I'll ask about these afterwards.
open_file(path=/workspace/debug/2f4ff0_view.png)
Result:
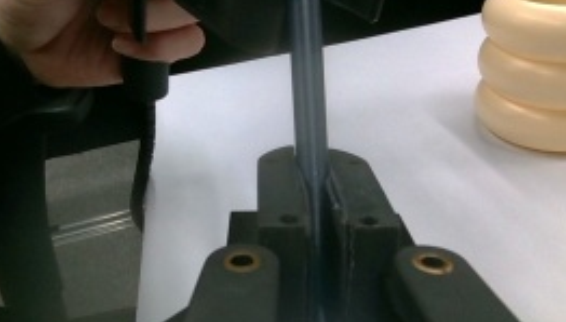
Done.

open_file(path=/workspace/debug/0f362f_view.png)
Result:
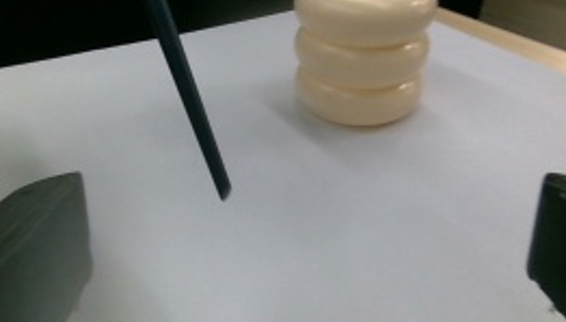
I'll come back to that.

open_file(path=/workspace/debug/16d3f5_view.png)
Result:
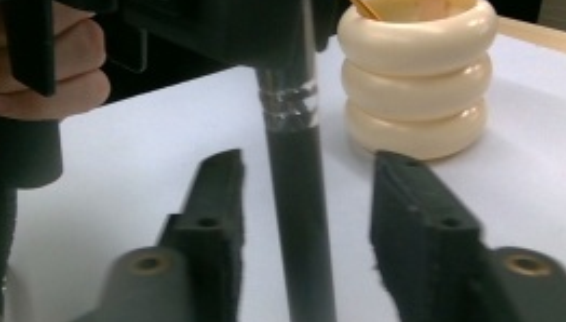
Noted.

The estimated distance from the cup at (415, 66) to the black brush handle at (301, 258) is 206 mm.
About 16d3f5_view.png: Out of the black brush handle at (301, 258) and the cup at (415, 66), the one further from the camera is the cup.
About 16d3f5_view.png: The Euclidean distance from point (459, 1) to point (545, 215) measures 156 mm.
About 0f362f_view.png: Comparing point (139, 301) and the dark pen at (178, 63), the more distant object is point (139, 301).
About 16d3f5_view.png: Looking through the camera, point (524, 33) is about 549 mm away.
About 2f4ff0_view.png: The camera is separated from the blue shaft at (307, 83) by 111 mm.
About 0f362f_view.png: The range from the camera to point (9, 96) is 424 mm.
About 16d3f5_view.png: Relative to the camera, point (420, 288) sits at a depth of 78 mm.
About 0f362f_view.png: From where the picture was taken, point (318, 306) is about 233 mm away.
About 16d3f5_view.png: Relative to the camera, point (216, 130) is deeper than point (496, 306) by 350 mm.
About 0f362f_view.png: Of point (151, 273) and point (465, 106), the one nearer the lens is point (151, 273).
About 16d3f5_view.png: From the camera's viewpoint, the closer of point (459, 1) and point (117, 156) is point (459, 1).
